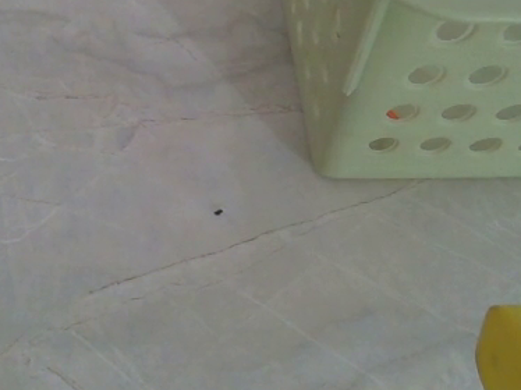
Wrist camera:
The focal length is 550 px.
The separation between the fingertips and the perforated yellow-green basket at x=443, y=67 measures 7.9 cm.
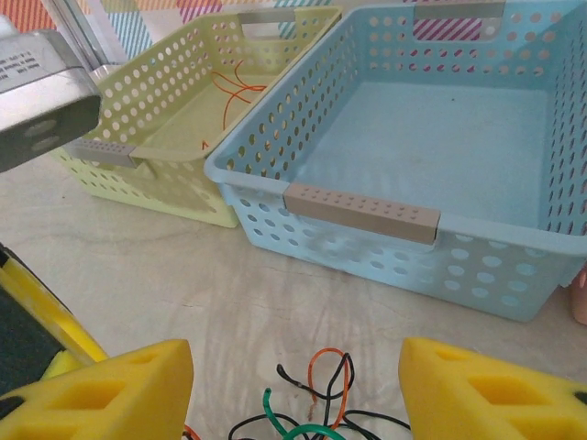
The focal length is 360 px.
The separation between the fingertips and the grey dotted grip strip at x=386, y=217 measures 9.6 cm.
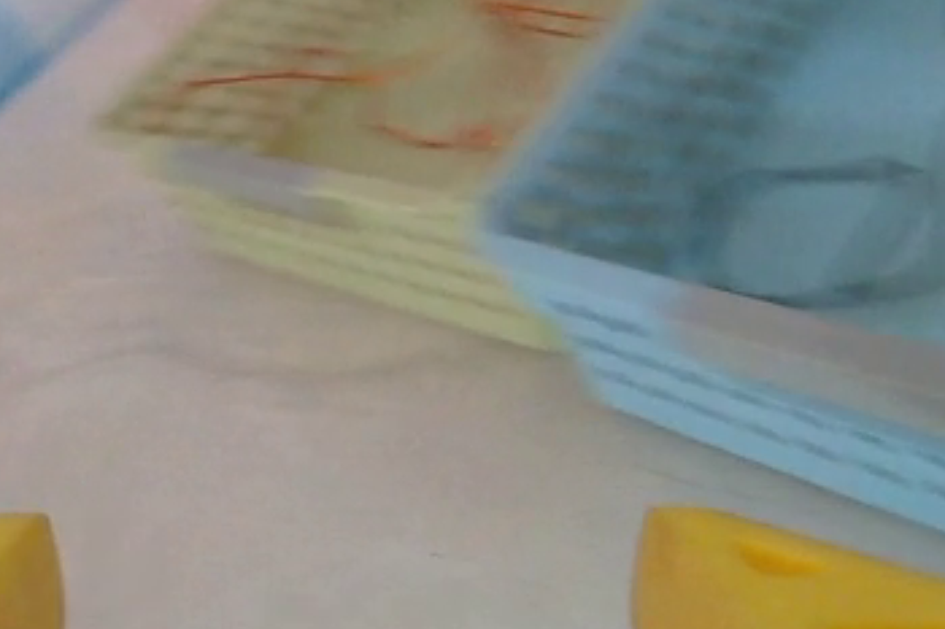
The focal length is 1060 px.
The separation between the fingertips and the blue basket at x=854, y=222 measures 28.3 cm.
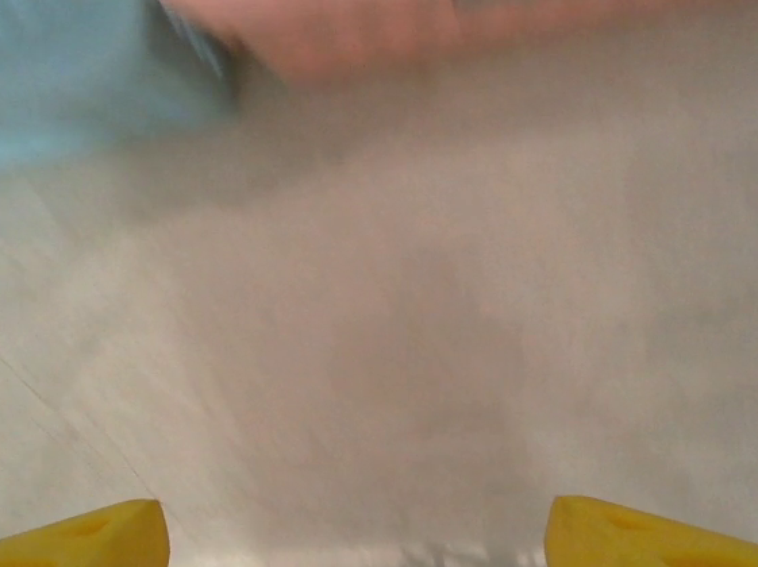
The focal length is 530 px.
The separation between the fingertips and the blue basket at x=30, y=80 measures 12.1 cm.
